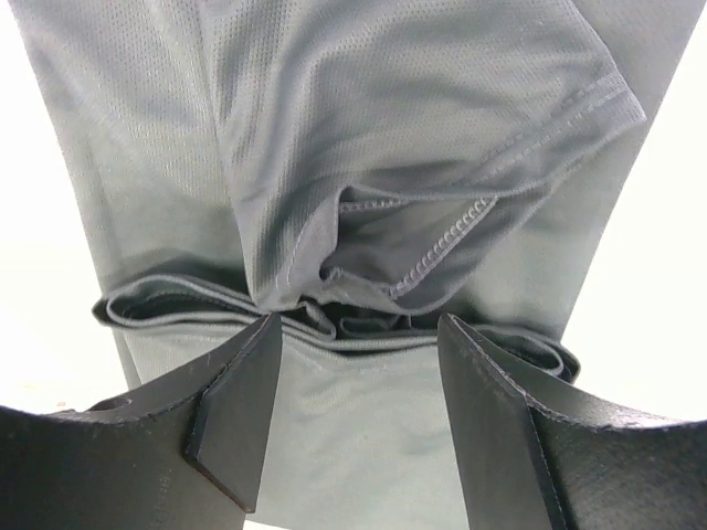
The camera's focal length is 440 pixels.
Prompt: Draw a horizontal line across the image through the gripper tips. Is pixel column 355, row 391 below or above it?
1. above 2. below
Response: 2

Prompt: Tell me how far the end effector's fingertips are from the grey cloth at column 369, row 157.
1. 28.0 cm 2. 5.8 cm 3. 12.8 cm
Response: 2

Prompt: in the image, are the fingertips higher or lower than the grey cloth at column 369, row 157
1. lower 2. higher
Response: 1

